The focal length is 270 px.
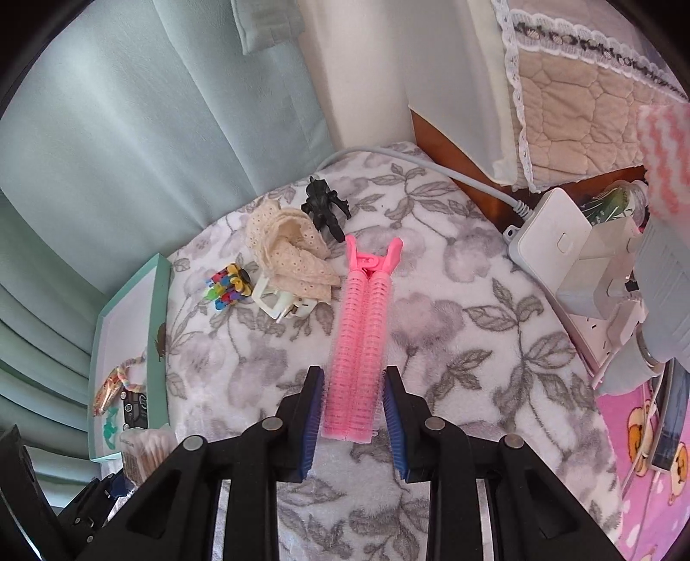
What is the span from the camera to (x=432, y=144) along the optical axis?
277 millimetres

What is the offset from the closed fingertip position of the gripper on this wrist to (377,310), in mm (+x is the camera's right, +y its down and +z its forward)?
(12, -34, -1)

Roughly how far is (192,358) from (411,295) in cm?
24.3

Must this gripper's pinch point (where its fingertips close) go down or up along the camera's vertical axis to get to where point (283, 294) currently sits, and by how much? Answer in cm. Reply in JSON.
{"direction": "up", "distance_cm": 4.5}

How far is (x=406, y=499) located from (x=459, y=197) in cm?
27.8

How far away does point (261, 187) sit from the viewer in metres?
0.34

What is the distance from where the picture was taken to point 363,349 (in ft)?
0.39

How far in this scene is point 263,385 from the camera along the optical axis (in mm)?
217

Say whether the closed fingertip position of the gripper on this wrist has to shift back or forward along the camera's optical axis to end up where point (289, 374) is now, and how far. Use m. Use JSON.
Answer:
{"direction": "forward", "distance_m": 0.084}

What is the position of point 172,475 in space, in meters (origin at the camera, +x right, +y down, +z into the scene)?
(-0.049, 0.047, 0.049)

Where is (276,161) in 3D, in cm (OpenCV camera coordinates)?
(-9.9, -19.4, 31.4)

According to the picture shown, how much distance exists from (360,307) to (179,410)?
246 mm

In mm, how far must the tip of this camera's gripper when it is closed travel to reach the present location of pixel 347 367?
16

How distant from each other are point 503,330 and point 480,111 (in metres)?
0.18

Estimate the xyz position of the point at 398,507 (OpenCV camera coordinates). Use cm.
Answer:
(3.3, 13.8, 14.0)

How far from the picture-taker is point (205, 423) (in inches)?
8.46

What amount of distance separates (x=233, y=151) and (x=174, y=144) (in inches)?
3.24

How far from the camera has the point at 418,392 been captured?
0.579ft

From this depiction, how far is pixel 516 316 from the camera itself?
0.580 feet

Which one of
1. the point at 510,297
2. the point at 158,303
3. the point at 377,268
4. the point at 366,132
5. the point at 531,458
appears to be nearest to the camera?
the point at 531,458

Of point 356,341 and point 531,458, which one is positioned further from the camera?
point 356,341

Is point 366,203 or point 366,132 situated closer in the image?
point 366,203

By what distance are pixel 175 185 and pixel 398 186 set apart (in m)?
0.30

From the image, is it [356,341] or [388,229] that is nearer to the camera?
[356,341]

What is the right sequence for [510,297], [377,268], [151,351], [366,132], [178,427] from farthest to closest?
[366,132] → [151,351] → [178,427] → [510,297] → [377,268]

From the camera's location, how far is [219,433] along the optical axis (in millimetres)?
206

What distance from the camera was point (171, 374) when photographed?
25.9 centimetres
